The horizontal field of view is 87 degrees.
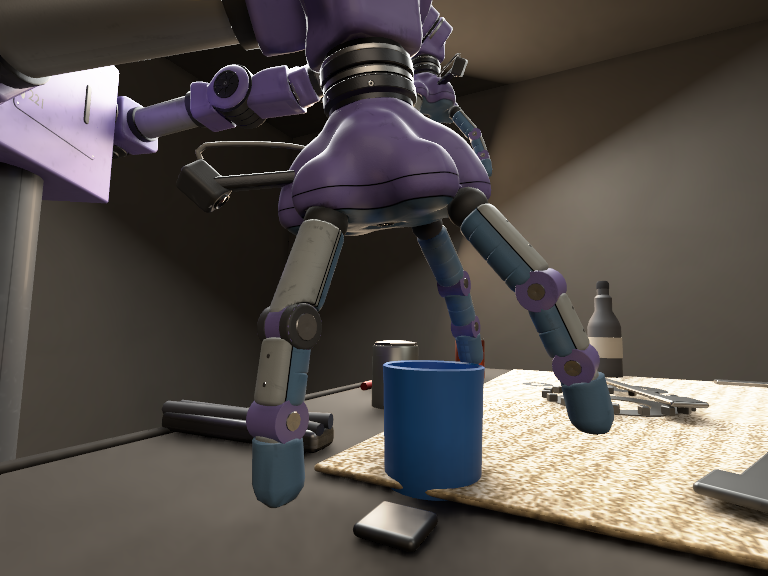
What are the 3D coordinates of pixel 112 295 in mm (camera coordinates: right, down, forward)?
(-1282, 35, 1917)

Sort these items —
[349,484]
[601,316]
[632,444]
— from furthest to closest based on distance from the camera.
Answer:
[601,316] > [632,444] > [349,484]

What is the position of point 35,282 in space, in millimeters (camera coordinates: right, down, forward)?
(-1420, -22, 1654)

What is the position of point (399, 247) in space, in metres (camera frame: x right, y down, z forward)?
(0.099, -0.258, 2.589)

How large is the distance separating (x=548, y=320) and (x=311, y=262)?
4.78 inches

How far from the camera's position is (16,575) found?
0.634 feet

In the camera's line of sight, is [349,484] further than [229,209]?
No

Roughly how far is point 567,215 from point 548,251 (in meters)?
0.210

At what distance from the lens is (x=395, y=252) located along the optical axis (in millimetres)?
2599

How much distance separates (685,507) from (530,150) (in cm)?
229.1

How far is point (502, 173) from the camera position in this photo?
2330 mm

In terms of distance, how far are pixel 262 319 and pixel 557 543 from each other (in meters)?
0.207

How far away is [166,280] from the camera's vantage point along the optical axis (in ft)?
7.094

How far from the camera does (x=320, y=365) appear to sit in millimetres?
2783

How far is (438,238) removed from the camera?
0.307 m

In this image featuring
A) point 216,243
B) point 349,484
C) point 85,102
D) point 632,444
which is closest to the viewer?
point 349,484

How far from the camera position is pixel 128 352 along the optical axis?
6.481ft

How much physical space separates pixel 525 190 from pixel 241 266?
70.69 inches

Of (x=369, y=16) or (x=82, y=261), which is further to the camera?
(x=82, y=261)

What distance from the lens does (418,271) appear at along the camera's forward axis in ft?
8.246

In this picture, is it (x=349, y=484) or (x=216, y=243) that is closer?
(x=349, y=484)

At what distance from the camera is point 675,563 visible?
21.3 cm

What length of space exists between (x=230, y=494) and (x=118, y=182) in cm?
213.9
